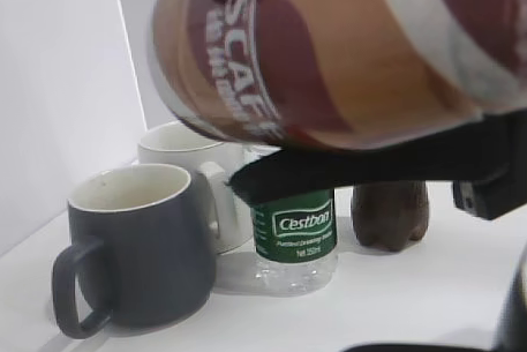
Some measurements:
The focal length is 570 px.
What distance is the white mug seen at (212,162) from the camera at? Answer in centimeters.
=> Roughly 41.2 centimeters
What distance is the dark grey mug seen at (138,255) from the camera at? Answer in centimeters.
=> Roughly 34.1 centimeters
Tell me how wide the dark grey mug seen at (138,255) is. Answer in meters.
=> Roughly 0.096 meters
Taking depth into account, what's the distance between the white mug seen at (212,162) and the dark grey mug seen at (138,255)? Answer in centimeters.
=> Roughly 10.3 centimeters
